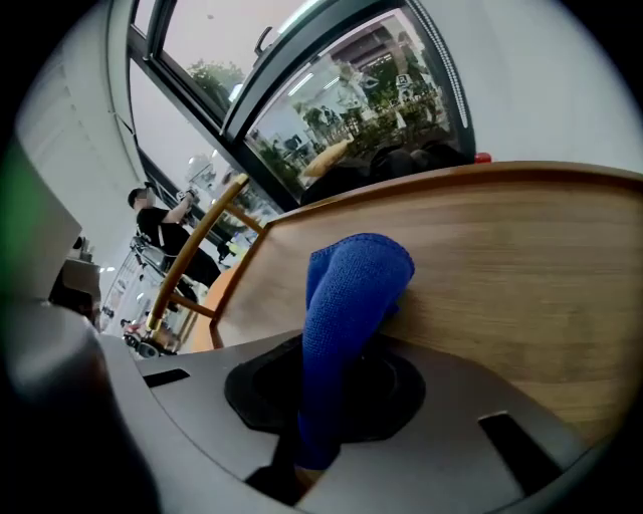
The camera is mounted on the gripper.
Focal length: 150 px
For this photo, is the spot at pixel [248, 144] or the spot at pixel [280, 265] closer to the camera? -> the spot at pixel [280, 265]
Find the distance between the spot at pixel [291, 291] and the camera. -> 0.177 m
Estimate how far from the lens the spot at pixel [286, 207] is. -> 0.866 m
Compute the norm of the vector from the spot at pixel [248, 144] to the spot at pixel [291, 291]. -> 0.889 m
